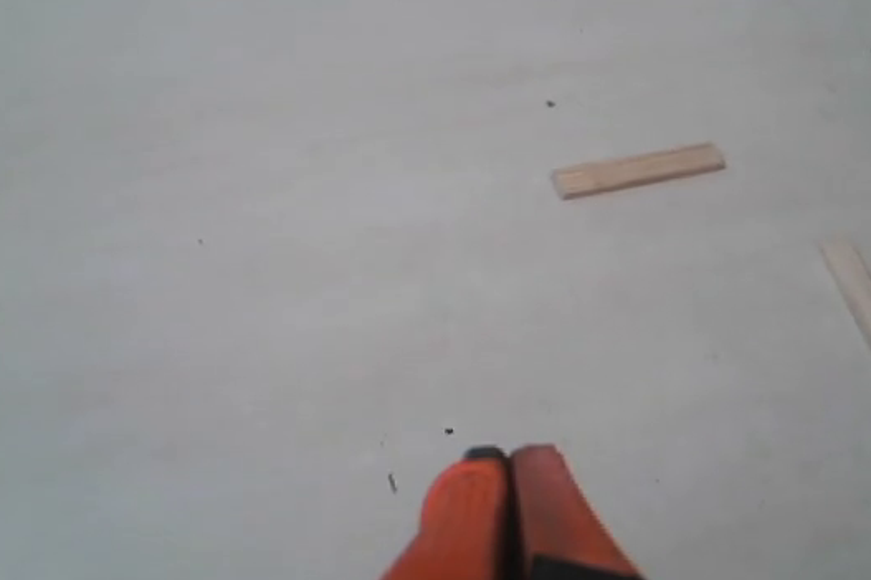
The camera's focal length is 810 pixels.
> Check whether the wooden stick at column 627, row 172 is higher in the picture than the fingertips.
yes
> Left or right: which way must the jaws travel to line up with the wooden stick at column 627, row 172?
right
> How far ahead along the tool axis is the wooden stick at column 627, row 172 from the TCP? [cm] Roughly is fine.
38
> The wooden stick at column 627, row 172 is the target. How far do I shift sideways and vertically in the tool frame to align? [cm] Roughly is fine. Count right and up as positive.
[7, -3]
